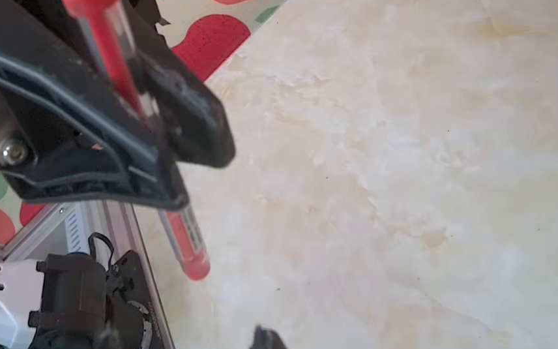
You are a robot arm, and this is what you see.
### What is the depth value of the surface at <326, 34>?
56.9 centimeters

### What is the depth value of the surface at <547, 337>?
35.9 centimeters

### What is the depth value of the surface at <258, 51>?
61.9 centimeters

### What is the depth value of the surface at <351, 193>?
46.6 centimeters

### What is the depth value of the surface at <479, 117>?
43.8 centimeters

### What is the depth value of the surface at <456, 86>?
46.1 centimeters

